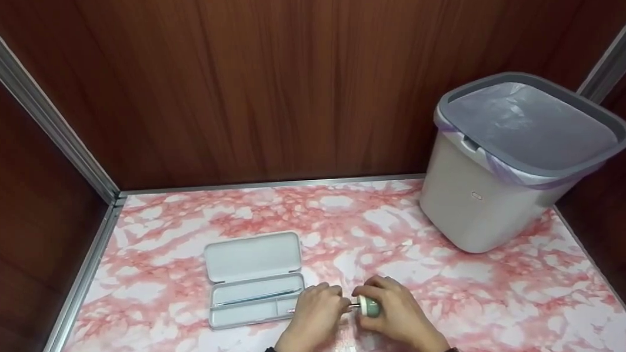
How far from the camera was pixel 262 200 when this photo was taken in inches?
32.10

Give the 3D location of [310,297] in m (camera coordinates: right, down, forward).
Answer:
(-0.004, 0.209, 0.523)

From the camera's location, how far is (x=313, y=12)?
1.882ft

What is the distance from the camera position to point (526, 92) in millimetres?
650

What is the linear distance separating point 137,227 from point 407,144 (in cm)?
72.2

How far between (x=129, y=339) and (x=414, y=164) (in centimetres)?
78.5

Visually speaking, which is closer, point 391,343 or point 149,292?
point 391,343

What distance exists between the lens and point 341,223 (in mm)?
764

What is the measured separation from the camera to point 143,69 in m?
0.63

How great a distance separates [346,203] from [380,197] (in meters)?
0.09

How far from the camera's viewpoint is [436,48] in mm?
641

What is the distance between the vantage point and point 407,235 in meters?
0.74

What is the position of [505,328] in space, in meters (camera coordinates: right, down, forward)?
(0.370, 0.294, 0.598)

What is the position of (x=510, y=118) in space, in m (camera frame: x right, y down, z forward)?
(0.421, -0.121, 0.681)

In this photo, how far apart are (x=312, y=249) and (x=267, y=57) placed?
0.43 metres

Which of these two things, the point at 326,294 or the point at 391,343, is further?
the point at 391,343

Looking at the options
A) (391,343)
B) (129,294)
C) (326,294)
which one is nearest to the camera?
(326,294)

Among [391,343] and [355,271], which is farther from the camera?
[355,271]

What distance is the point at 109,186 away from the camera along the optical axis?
0.84 m

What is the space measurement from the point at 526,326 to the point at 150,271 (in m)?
0.79

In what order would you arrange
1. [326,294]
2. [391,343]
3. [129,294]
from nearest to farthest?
[326,294] < [391,343] < [129,294]

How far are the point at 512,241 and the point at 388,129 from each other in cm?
38.2

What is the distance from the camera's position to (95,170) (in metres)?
0.79
